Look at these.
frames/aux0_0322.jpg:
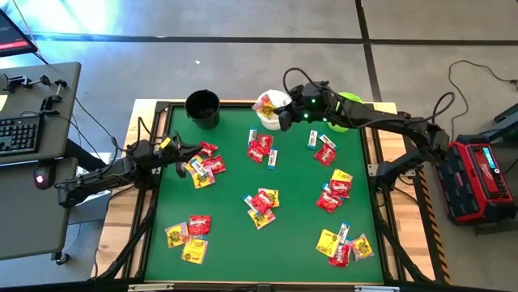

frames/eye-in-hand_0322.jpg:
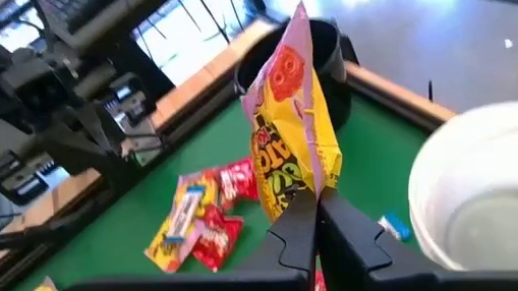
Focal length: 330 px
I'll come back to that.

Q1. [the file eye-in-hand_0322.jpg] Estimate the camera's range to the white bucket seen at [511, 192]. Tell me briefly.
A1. The white bucket seen at [511, 192] sits about 30.0 centimetres away.

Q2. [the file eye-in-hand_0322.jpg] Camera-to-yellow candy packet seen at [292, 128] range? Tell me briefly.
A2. About 10.7 centimetres.

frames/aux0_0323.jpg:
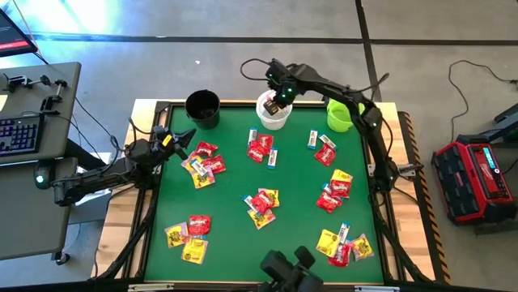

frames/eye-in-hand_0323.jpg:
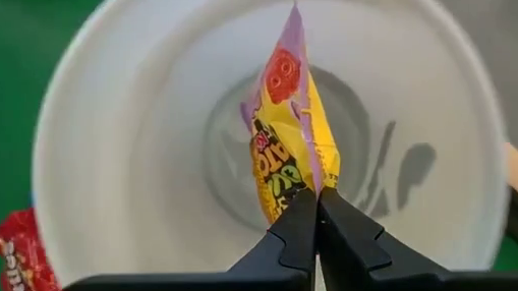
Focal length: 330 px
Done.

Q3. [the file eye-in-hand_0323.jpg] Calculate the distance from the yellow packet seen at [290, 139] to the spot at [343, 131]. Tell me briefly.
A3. 10.8 centimetres

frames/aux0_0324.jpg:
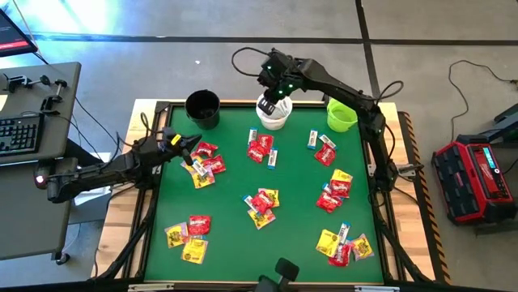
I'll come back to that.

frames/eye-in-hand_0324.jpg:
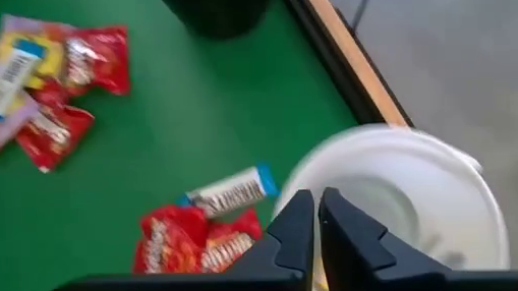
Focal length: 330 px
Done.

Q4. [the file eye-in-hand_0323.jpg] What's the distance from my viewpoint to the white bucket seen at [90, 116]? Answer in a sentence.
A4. The camera is 12.0 centimetres from the white bucket seen at [90, 116].

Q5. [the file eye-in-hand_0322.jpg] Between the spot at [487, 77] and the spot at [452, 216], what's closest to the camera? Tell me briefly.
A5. Should be the spot at [452, 216].

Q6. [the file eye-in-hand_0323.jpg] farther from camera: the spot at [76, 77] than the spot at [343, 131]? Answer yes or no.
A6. No

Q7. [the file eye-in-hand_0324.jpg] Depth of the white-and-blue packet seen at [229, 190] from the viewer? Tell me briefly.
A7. 32.8 centimetres, roughly.

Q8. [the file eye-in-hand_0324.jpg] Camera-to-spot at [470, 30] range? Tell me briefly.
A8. 126.3 centimetres or so.

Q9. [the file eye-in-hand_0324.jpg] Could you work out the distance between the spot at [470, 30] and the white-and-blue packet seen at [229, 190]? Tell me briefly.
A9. Just about 138.5 centimetres.

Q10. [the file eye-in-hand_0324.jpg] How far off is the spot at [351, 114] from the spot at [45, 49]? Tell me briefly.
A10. Just about 33.8 centimetres.

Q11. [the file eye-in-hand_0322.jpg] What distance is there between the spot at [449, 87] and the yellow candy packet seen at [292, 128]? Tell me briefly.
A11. That's roughly 159.5 centimetres.

